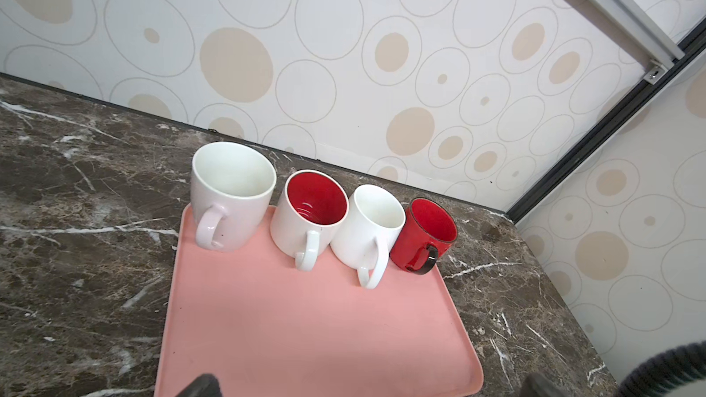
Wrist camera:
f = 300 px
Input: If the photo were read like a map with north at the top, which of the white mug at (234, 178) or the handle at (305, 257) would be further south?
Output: the handle
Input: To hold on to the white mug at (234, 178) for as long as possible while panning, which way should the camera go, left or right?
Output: left
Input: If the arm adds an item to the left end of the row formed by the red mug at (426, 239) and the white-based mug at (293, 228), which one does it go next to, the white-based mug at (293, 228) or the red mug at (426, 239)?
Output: the white-based mug
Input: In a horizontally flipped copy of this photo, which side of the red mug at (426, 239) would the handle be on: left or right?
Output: right
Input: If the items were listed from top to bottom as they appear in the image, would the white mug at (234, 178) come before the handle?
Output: yes
